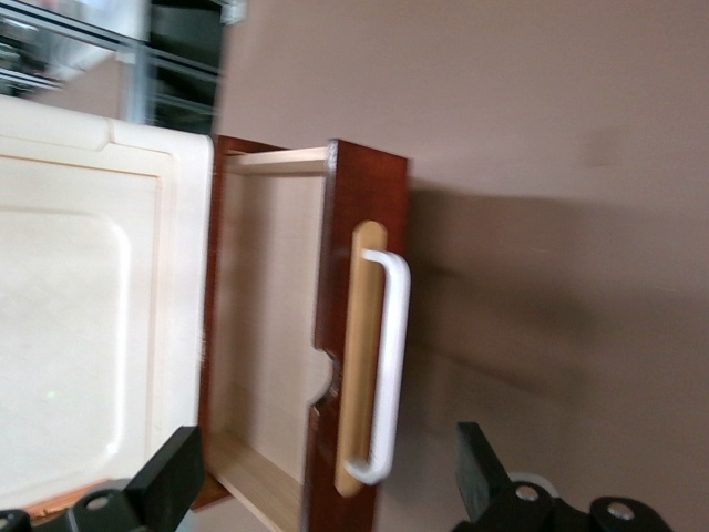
> If you measured straight from the white bar handle near <390, 366> to the spot at pixel <353, 347> with a ruler, what would you get?
3.1 cm.
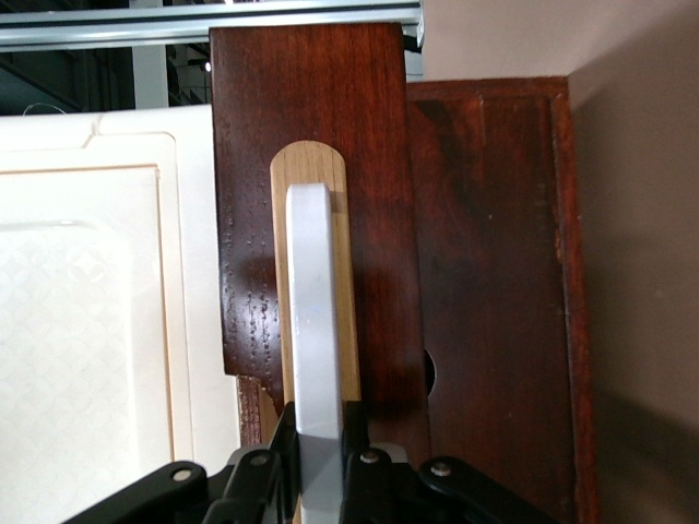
> If you measured straight from the white bar handle near <314, 317> to the spot at pixel <641, 93> with a ruler, what would you get?
(A) 144.2 cm (B) 71.6 cm (C) 17.6 cm (D) 35.5 cm
C
